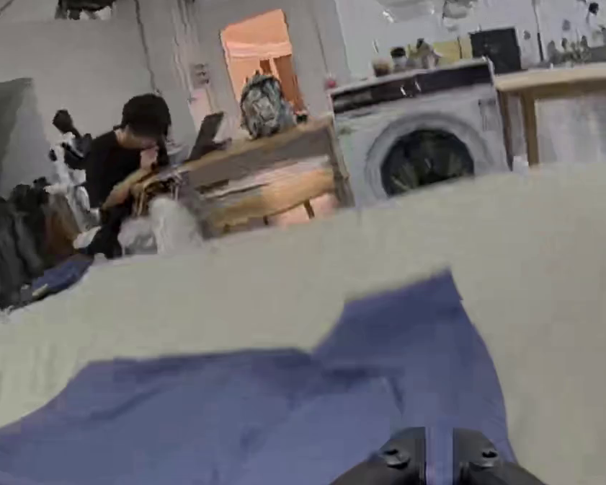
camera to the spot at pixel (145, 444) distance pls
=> 1.3 feet.
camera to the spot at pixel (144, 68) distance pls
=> 20.4 feet.
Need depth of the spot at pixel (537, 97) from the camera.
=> 4.0 feet.
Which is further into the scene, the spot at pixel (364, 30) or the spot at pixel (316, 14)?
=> The spot at pixel (364, 30).
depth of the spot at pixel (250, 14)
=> 20.3 feet.
